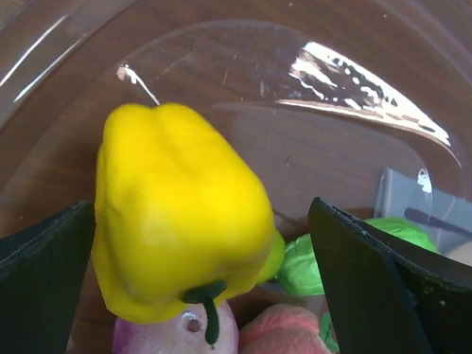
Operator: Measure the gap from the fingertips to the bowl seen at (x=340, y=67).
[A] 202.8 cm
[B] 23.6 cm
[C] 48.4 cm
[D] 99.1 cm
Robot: [B] 23.6 cm
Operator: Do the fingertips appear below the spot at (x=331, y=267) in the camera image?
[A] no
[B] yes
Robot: [A] no
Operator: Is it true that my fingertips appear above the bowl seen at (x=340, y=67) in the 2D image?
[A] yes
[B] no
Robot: [B] no
